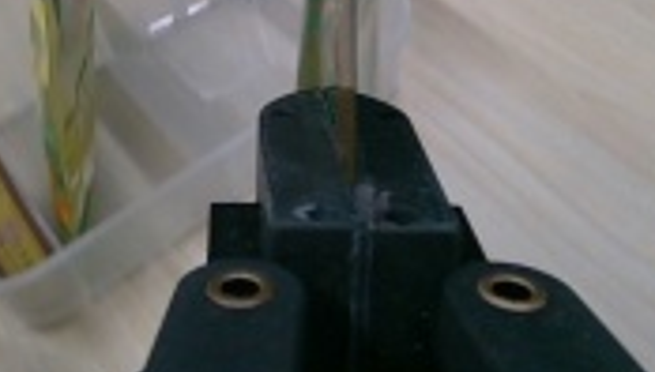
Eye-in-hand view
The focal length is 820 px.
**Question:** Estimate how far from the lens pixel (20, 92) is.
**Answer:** Approx. 0.416 m.

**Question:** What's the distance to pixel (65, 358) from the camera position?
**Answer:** Approx. 0.336 m.

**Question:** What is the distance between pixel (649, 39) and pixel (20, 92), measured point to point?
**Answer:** Approx. 0.322 m.

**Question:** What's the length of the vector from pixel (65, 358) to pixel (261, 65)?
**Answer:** Approx. 0.178 m.

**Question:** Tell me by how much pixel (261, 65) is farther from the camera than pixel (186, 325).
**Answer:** Approx. 0.361 m.

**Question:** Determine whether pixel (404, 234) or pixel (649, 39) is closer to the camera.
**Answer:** Pixel (404, 234).

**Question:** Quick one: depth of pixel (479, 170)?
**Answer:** Approx. 0.379 m.

